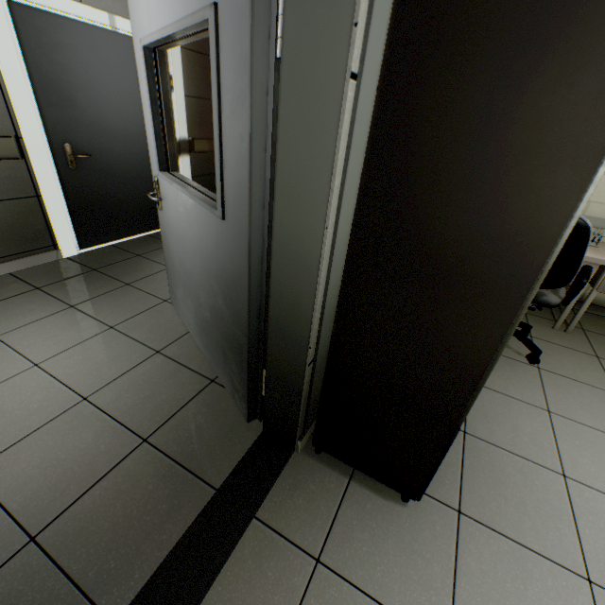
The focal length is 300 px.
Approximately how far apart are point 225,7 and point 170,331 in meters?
1.99

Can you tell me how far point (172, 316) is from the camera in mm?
2521

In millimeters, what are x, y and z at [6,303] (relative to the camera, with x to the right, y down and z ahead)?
(-2392, 11, 2441)

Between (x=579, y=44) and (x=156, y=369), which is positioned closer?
(x=579, y=44)

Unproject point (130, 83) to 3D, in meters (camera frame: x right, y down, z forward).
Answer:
(-1.85, -2.36, 3.27)

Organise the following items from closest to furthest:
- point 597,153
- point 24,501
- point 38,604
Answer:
point 597,153
point 38,604
point 24,501

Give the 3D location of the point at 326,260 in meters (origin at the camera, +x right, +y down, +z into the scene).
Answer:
(0.09, -0.15, 1.07)

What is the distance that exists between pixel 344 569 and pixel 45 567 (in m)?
1.11

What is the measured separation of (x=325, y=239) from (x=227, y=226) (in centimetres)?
49

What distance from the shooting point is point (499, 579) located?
1.22 metres

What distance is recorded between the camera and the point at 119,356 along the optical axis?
6.76 feet

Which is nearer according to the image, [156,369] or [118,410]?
[118,410]

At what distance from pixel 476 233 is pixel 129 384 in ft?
6.52

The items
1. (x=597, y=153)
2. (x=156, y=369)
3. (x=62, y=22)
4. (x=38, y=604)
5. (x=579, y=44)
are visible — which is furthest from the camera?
(x=62, y=22)

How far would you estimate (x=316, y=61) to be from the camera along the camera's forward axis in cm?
80

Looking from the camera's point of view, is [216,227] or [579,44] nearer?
[579,44]

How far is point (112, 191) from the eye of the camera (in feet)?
11.3

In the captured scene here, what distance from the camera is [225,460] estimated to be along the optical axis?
1.52 meters

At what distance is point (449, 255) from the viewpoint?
0.87m

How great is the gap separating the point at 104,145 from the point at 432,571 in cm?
431

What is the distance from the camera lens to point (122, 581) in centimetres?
110

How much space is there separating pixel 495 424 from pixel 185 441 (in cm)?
184

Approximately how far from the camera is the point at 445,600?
3.75 ft
